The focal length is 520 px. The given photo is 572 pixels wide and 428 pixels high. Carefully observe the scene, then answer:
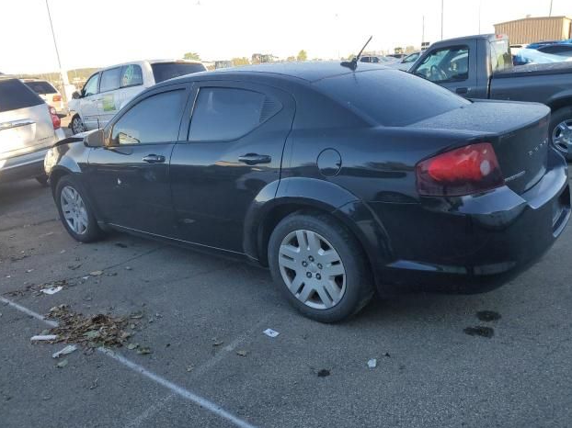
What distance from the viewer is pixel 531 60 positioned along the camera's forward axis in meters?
13.1

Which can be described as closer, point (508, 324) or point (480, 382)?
point (480, 382)

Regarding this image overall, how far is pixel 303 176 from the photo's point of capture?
3285 mm

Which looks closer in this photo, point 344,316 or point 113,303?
point 344,316

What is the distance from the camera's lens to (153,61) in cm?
1138

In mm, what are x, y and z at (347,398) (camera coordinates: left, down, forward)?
(-315, 949, 2689)

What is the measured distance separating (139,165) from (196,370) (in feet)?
6.74

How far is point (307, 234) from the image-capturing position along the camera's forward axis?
3352 millimetres

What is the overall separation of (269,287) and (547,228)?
203 centimetres

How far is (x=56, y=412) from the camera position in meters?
2.79

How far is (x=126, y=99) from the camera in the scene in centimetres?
1176

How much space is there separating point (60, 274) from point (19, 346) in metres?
1.35

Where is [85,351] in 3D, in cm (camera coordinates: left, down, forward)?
(130, 89, 338)

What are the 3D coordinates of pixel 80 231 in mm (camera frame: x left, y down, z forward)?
(2191, 191, 5571)

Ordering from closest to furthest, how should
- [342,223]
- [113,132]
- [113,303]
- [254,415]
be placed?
[254,415], [342,223], [113,303], [113,132]

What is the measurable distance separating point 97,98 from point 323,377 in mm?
11752

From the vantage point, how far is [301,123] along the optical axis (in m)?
3.39

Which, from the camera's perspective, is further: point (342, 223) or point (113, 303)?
point (113, 303)

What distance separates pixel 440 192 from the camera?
280 cm

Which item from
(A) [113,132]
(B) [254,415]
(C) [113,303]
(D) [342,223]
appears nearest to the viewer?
(B) [254,415]

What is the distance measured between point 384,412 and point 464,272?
89 cm

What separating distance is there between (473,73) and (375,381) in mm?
5875

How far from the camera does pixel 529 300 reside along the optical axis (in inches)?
138
